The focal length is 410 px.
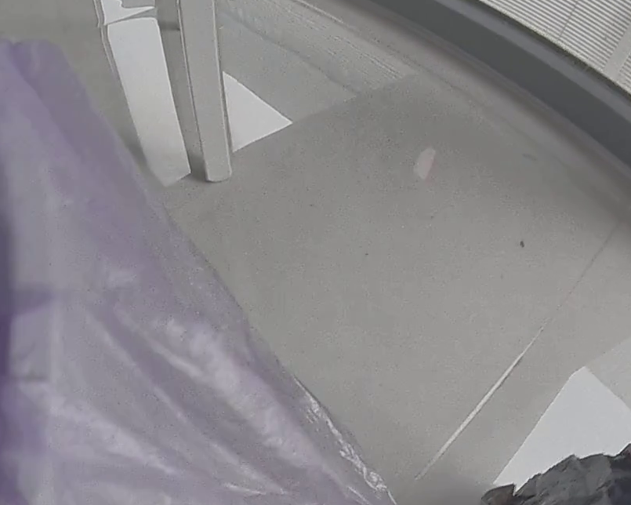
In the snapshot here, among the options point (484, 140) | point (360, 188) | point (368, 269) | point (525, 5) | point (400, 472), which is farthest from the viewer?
point (525, 5)

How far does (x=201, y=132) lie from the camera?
369 mm

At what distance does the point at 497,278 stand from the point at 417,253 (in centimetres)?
7.8

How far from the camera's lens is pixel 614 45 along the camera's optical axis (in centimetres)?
47.1

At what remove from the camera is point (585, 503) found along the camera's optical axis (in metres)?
0.148

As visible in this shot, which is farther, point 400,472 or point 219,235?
point 219,235

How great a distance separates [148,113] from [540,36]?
0.584 m

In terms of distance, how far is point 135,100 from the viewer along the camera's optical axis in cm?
50.0

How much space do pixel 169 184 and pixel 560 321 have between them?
397 millimetres

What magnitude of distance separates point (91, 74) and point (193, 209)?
33.9cm

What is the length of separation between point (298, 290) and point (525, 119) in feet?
1.355

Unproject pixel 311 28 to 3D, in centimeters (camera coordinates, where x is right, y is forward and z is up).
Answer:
(-1.6, 62.8, 35.7)

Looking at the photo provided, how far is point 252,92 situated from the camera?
0.509m

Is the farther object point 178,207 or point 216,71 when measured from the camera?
point 178,207

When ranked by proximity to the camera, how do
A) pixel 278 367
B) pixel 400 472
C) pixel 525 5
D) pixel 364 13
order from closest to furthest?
pixel 400 472
pixel 278 367
pixel 525 5
pixel 364 13

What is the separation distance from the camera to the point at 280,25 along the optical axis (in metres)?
0.631

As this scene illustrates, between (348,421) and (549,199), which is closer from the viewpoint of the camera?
(348,421)

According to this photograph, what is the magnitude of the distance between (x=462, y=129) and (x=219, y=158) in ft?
0.950

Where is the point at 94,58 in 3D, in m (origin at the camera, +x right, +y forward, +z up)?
(-0.336, 0.573, 0.295)

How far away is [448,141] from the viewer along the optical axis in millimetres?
465

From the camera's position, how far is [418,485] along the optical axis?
0.805ft

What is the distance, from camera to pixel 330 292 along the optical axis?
335mm

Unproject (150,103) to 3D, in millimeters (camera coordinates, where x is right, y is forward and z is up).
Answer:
(-206, 496, 185)
